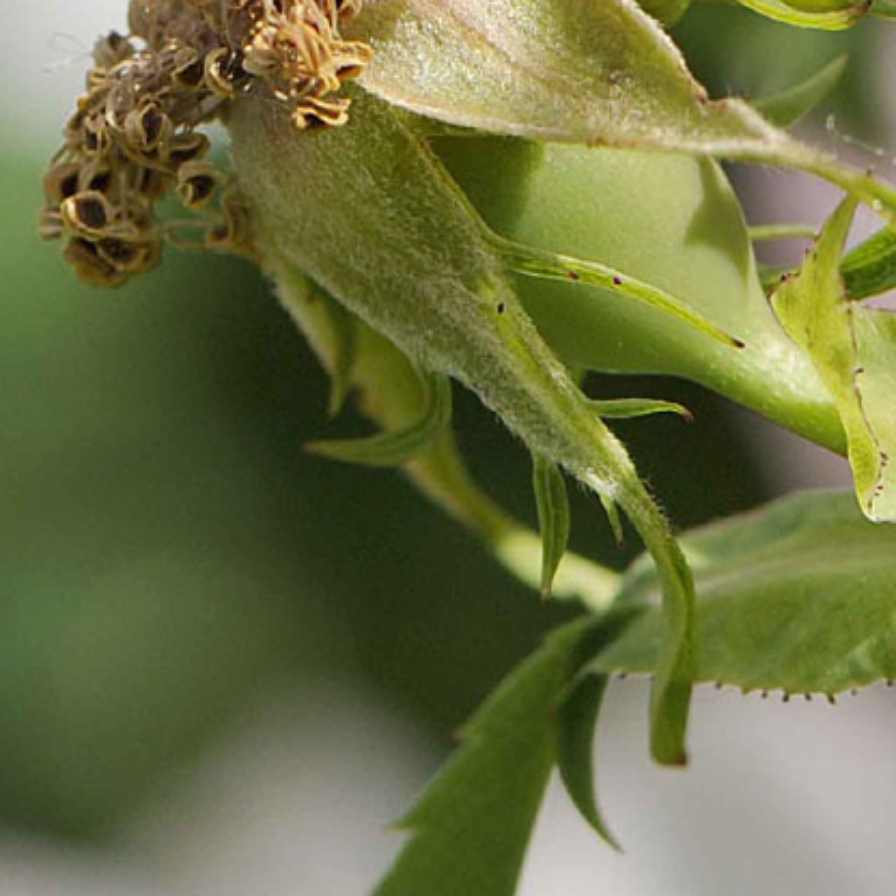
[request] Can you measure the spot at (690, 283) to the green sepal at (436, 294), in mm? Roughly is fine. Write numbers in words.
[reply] seven millimetres
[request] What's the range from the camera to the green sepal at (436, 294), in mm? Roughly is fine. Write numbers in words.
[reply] one hundred twenty-five millimetres
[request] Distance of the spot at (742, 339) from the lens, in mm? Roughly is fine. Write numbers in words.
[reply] one hundred twenty-six millimetres
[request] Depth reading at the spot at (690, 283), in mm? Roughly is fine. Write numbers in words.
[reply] one hundred twenty-six millimetres
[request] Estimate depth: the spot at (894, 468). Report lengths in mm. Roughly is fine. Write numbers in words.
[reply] one hundred twenty-six millimetres
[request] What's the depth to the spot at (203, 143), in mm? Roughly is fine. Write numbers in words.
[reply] one hundred thirty-four millimetres
